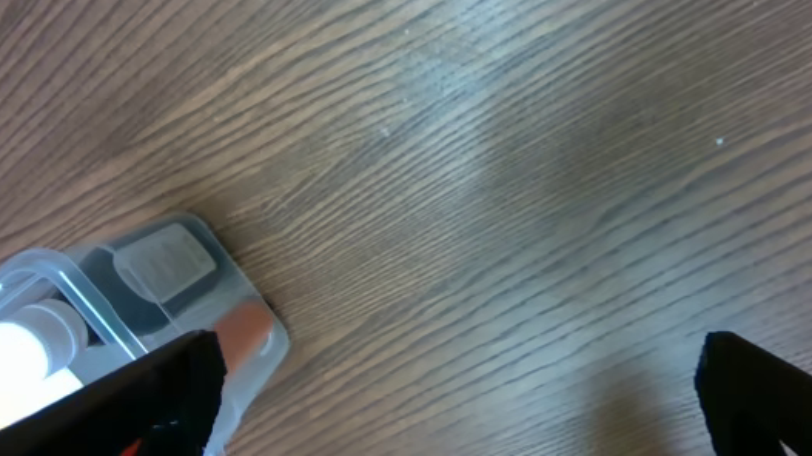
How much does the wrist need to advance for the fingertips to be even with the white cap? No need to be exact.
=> 0.08 meters
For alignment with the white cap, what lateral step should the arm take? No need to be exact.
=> 0.17 meters to the left
